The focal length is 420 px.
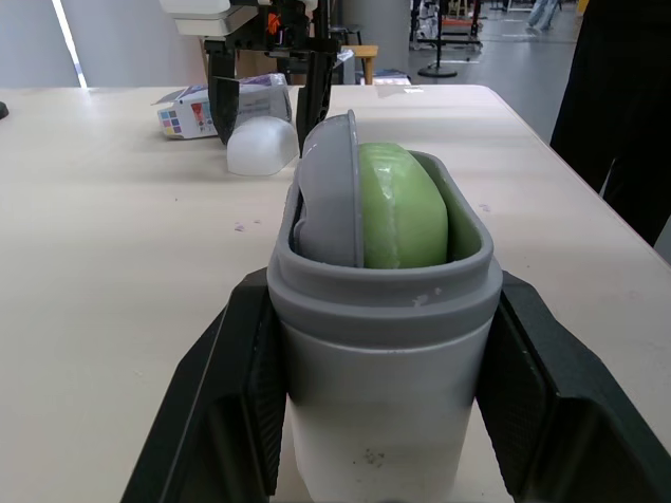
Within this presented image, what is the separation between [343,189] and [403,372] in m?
0.03

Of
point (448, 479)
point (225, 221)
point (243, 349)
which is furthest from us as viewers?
point (225, 221)

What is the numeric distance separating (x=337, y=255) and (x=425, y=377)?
0.03 meters

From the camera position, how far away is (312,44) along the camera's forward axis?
0.26 m

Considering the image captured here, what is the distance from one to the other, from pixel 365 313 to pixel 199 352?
1.07 inches

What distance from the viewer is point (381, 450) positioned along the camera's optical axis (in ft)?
0.26

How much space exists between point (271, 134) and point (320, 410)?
268mm

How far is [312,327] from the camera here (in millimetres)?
65

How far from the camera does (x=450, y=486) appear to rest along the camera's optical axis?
0.09m

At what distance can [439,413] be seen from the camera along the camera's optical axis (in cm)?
7.4

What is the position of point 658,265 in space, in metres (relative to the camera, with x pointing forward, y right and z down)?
(0.215, 0.174, 0.008)

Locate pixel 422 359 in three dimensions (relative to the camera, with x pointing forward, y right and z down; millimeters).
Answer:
(65, 14, 17)

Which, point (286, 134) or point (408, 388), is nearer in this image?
point (408, 388)

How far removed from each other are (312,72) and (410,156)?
220 mm

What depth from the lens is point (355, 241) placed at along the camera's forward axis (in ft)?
0.23

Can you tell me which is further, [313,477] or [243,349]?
[313,477]

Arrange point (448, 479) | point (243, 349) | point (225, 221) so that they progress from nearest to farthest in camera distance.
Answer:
point (243, 349), point (448, 479), point (225, 221)

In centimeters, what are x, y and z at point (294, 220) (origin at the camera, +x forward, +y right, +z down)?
(7.6, -0.8, -0.6)

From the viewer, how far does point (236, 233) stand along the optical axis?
0.812ft

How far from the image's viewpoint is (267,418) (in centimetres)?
6.6

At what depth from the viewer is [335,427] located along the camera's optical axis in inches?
3.03

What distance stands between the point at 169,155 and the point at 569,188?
32.9cm
